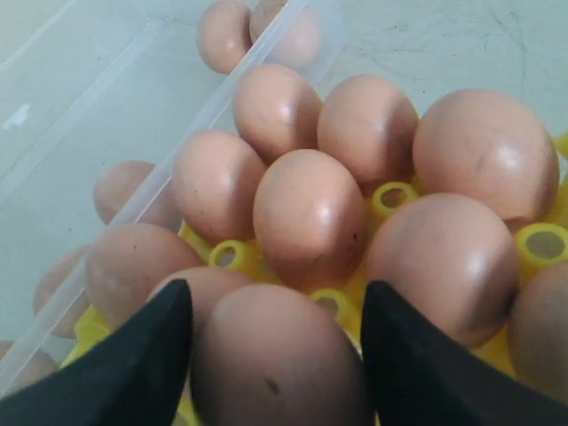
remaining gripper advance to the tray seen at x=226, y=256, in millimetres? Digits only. 48
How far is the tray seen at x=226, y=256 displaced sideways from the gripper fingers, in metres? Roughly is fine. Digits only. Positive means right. -0.02
